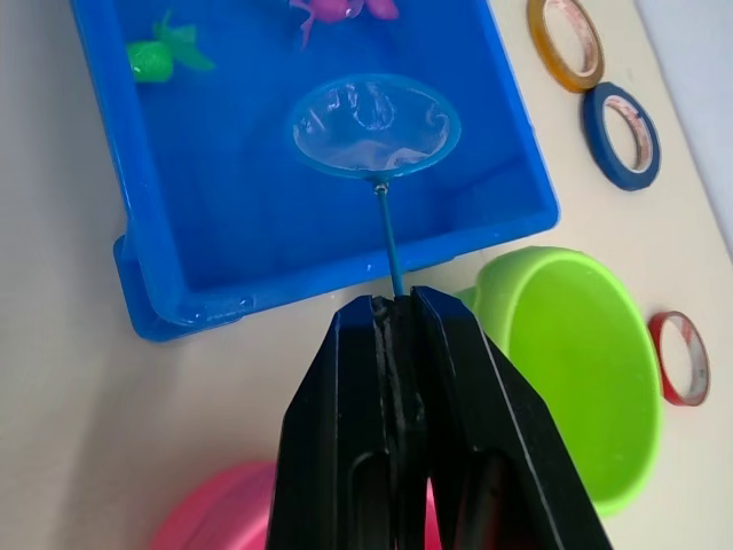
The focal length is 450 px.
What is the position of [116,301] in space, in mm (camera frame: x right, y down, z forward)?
(-112, 14, 200)

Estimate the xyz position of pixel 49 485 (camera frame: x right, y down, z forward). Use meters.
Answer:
(-0.127, 0.086, 0.177)

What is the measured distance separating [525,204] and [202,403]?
8.22 inches

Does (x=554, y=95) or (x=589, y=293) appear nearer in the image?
(x=589, y=293)

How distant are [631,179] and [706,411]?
0.25 metres

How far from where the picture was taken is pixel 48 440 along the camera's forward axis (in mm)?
180

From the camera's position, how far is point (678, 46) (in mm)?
553

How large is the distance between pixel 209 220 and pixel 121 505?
13.1cm

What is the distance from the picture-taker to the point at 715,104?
54.1cm

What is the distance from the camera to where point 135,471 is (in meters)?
0.19

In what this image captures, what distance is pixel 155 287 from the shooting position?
14.7 centimetres

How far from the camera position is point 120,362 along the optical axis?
0.645 ft

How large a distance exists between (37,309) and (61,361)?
0.02 m

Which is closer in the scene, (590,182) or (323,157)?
(323,157)

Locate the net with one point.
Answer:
(375, 127)

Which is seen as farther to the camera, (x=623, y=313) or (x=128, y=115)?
(x=623, y=313)

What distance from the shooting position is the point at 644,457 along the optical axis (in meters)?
0.23

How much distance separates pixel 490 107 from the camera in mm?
268
